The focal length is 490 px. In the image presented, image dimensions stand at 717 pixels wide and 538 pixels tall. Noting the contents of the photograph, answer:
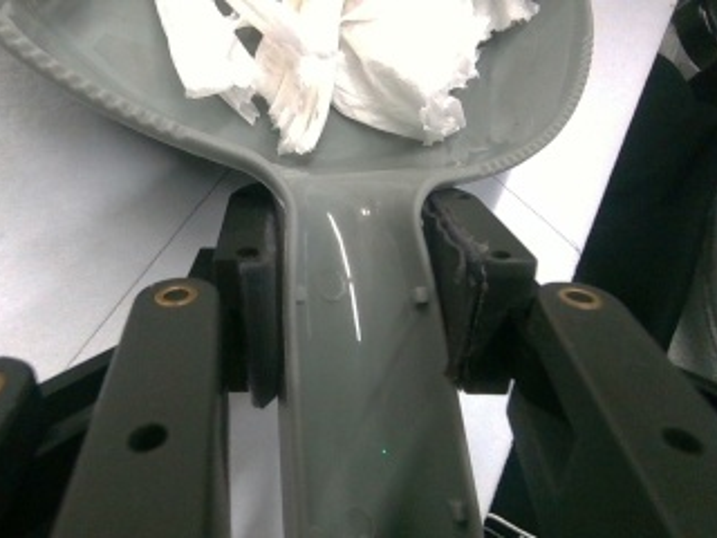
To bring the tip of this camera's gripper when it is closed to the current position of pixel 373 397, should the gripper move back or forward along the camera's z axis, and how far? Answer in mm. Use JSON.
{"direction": "back", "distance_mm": 25}

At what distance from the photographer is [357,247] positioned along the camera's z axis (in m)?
0.10

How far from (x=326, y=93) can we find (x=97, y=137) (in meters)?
0.06

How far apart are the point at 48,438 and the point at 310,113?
0.09 metres

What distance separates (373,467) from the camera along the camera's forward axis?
0.08 meters

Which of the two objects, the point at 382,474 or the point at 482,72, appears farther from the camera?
the point at 482,72

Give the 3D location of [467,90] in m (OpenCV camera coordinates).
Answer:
(0.031, -0.052, 0.145)

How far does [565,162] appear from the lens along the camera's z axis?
7.02 inches

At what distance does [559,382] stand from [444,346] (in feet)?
0.07

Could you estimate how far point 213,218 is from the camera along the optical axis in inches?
4.60

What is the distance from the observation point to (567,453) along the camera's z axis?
0.227 ft

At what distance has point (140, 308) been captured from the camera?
71mm

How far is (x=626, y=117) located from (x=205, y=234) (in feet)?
0.57

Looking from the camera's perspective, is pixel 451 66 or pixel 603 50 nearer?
pixel 451 66

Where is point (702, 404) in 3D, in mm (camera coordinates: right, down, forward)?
(40, 16, 61)

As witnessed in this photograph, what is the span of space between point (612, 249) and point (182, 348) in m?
0.34

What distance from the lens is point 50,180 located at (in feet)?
0.33

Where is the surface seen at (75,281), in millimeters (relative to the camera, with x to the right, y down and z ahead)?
(-61, 3, 99)

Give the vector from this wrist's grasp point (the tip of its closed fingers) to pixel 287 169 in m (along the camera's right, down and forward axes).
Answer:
(-0.012, -0.018, 0.002)

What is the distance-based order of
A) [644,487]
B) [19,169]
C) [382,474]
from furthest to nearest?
[19,169] → [382,474] → [644,487]

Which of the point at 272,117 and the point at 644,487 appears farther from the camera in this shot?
the point at 272,117

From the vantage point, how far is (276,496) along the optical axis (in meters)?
0.11

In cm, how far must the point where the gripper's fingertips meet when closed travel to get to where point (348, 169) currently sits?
2.6

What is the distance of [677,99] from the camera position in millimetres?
425

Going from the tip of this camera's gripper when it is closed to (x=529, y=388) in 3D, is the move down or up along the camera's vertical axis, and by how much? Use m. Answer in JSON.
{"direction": "down", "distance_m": 0.024}

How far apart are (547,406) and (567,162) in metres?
0.13

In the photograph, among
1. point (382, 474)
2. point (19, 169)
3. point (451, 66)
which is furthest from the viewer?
point (451, 66)
